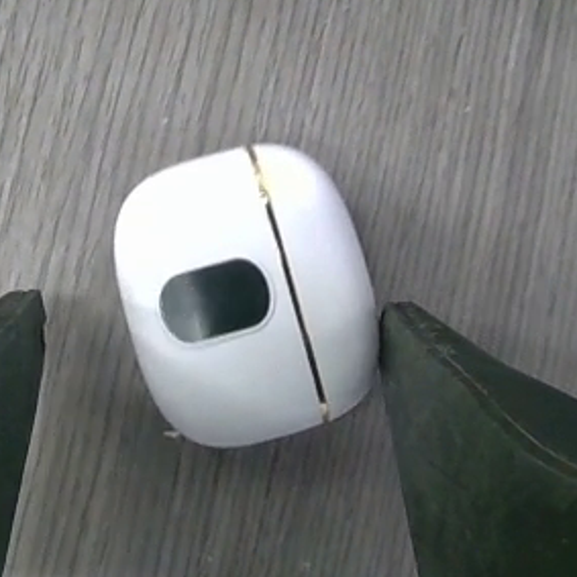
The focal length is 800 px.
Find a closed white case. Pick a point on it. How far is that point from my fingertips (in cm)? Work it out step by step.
Where the fingertips would meet: at (206, 321), depth ≈ 14.9 cm
Closed white case: at (239, 298), depth ≈ 13.7 cm
Forward = object depth − fingertip depth = 13.7 − 14.9 = -1.2 cm
Right of the fingertips ≈ 0.6 cm
Down from the fingertips ≈ -0.5 cm
Total distance = √(forward² + right² + down²) = √((-1.2)² + 0.6² + (-0.5)²) = 1.4 cm
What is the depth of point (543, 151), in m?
0.164
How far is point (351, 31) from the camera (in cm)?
16.8
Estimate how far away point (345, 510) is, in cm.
15.6
